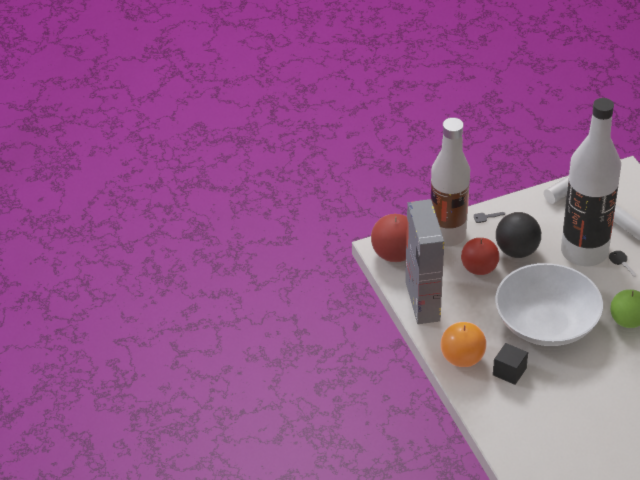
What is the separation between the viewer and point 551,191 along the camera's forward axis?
9.141ft

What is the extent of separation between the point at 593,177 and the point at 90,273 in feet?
4.38

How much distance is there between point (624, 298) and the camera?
2.58 metres

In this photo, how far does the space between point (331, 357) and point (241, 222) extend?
430 millimetres

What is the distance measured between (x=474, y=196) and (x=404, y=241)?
106.0cm

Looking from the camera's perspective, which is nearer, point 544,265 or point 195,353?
point 544,265

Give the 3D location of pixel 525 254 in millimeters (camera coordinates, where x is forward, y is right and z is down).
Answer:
(2685, 322, 23)

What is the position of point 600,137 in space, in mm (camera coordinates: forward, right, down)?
(2541, 416, -152)

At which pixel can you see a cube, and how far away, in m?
(510, 363), 2.510 m

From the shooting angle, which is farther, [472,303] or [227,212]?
[227,212]

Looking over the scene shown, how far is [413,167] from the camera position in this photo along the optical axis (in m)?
3.77

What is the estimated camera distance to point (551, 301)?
8.668 feet

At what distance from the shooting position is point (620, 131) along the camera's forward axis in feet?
12.62

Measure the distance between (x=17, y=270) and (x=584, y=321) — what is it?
4.637ft

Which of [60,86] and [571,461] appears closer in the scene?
[571,461]

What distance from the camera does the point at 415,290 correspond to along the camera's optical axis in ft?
8.51

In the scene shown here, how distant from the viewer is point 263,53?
4.07 m

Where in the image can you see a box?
(424,261)

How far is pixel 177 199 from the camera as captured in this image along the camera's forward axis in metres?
3.71
